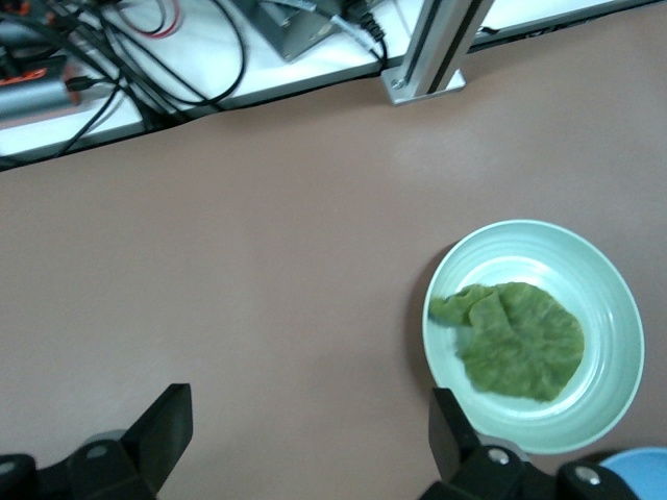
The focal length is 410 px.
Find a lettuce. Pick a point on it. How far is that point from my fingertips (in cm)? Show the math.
Where the fingertips would meet: pixel (311, 407), depth ≈ 16.4 cm
Lettuce: pixel (521, 341), depth ≈ 35.5 cm
Forward = object depth − fingertip depth = 35.5 − 16.4 = 19.1 cm
Right of the fingertips ≈ 17.4 cm
Down from the fingertips ≈ 1.4 cm
Total distance = √(forward² + right² + down²) = √(19.1² + 17.4² + 1.4²) = 25.9 cm
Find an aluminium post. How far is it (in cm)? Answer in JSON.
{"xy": [431, 52], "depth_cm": 35.0}
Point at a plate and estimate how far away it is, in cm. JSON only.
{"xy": [614, 303], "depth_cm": 36.7}
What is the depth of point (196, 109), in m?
0.41
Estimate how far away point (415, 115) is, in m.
0.42
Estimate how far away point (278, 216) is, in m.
0.38
